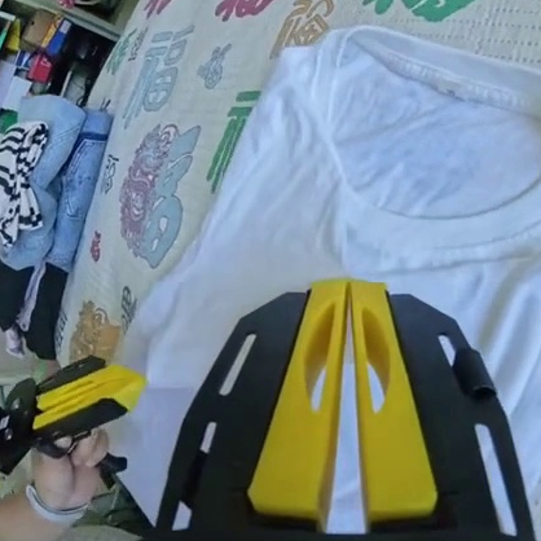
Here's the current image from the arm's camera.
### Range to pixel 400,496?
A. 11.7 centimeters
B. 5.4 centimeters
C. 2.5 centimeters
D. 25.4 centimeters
B

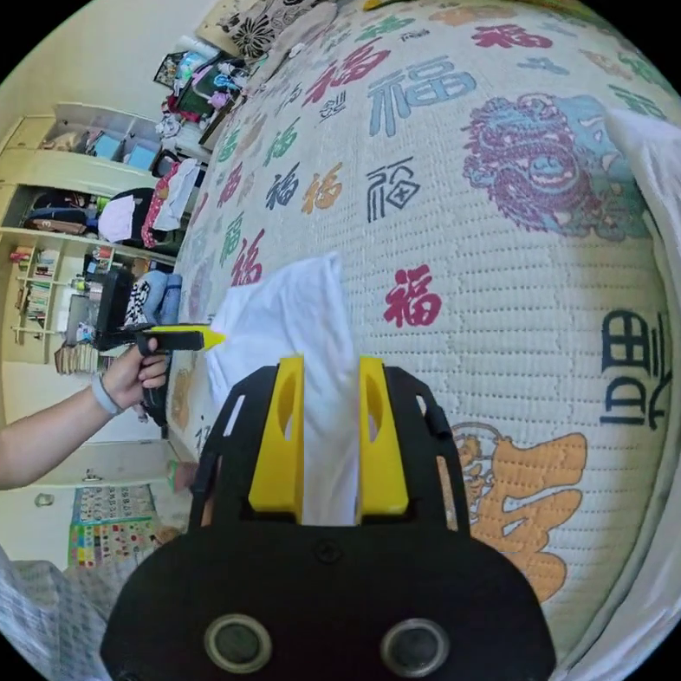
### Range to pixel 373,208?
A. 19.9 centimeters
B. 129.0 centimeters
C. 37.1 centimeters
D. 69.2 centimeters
A

